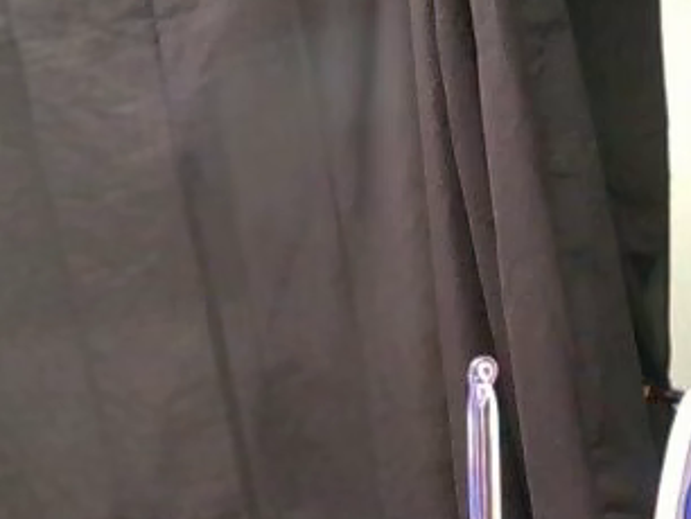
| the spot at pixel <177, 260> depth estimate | 47.3 in |
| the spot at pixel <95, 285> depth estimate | 47.9 in |
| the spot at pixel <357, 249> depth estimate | 45.8 in |
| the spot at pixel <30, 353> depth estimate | 48.3 in |
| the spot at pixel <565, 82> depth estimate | 35.2 in |
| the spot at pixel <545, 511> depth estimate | 33.3 in |
